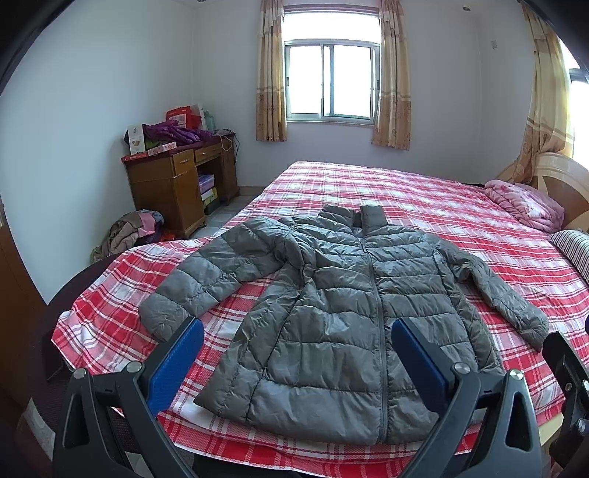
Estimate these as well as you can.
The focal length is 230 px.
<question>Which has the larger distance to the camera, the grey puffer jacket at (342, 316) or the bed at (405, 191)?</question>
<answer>bed</answer>
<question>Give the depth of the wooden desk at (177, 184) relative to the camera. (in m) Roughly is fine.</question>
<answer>1.5</answer>
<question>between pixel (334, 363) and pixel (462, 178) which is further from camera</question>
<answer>pixel (462, 178)</answer>
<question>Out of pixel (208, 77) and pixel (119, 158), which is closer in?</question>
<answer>pixel (119, 158)</answer>
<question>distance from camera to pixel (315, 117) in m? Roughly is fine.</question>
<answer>2.2</answer>
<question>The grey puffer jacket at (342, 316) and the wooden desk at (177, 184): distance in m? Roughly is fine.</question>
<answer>1.7</answer>
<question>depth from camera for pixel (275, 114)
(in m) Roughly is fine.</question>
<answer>2.1</answer>
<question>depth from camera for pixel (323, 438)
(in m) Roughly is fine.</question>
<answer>0.2</answer>
